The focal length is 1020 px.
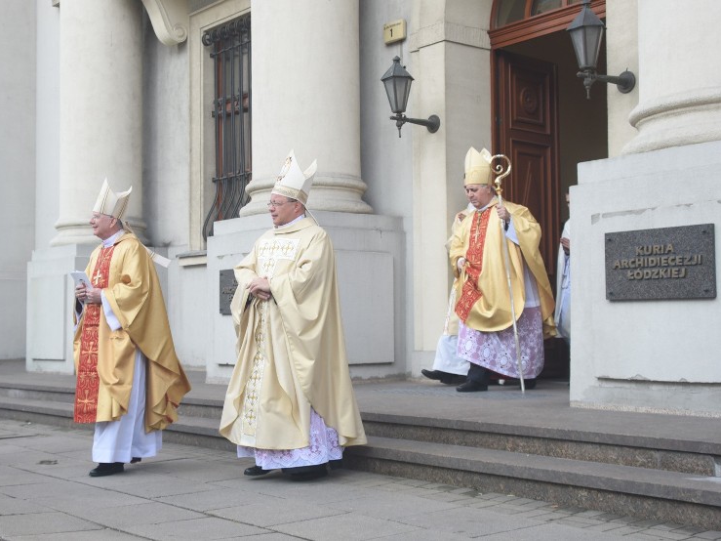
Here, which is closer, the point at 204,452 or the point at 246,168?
the point at 204,452

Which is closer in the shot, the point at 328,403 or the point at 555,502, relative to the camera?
the point at 555,502

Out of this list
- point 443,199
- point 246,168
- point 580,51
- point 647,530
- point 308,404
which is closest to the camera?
point 647,530

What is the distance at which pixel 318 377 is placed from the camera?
6.81m

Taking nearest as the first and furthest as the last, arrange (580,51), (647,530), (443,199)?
(647,530) → (580,51) → (443,199)

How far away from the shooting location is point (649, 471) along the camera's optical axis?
567cm

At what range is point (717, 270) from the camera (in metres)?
6.67

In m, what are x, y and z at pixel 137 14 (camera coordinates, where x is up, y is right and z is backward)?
(3.80, -3.31, -15.14)

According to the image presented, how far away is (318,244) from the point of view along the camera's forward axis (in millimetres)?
6976

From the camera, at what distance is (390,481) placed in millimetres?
6739

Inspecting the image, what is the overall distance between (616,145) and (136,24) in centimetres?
868

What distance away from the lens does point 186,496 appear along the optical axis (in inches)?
252

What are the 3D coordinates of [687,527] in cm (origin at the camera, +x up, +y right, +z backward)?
(-129, 164, -512)

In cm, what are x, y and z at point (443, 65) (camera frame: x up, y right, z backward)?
(215, 87, -1076)

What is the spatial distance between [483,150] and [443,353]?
6.69ft

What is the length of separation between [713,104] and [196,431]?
4.91 m

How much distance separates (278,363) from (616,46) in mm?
4463

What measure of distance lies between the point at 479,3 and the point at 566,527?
730 centimetres

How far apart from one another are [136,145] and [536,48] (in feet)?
20.4

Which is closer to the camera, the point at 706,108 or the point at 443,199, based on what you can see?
the point at 706,108

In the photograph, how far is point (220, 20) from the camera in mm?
14318

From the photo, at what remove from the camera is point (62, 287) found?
14.4m

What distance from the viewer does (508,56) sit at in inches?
447
